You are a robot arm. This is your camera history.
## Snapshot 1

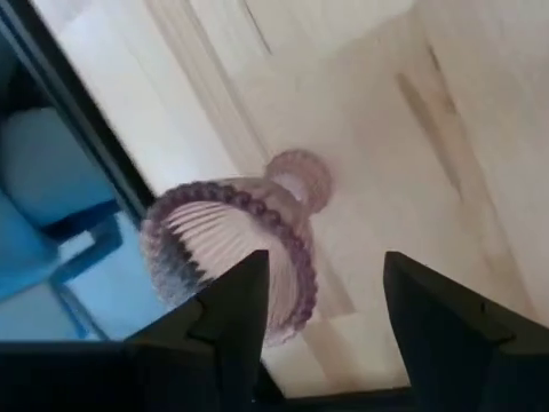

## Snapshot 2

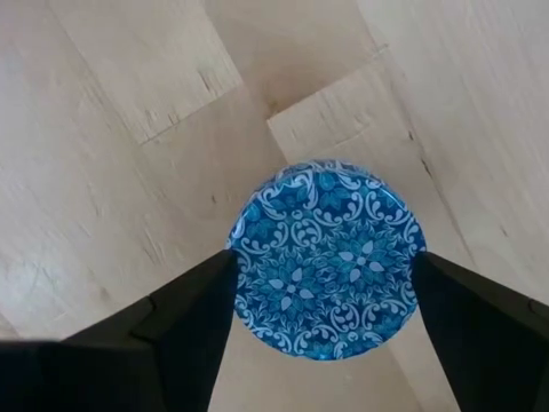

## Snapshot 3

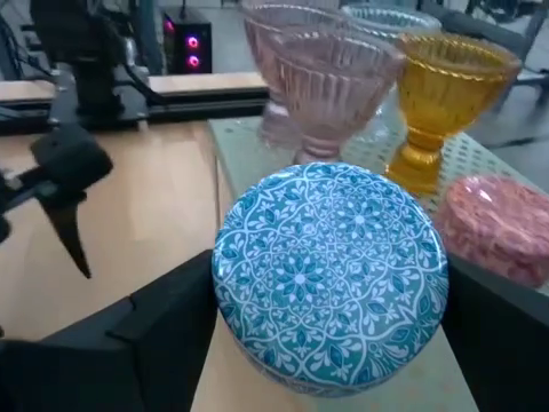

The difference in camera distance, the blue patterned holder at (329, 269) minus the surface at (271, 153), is -17.8 centimeters.
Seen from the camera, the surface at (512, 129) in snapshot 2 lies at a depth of 13.0 centimeters.
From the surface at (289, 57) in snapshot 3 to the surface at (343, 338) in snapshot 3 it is 15.0 centimeters.
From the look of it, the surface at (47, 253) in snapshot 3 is 35.8 centimeters from the camera.
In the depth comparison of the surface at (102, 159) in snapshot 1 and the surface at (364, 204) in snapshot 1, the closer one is the surface at (364, 204) in snapshot 1.
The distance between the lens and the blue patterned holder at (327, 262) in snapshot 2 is 10.6 centimeters.
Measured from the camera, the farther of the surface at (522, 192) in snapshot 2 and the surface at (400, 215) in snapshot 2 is the surface at (522, 192) in snapshot 2.
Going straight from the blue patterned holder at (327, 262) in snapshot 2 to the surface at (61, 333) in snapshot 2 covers 12.8 centimeters.
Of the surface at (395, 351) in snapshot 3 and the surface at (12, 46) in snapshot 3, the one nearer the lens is the surface at (395, 351) in snapshot 3.
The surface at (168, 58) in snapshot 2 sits 13.2 centimeters from the camera.
